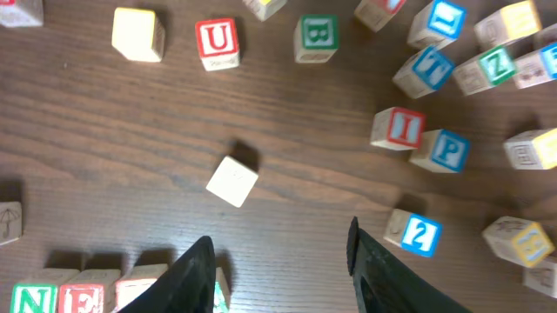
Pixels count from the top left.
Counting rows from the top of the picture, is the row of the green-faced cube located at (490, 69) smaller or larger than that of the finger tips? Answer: Smaller.
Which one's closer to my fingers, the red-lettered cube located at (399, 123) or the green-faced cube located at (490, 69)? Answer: The red-lettered cube.
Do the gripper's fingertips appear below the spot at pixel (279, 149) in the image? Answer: Yes.
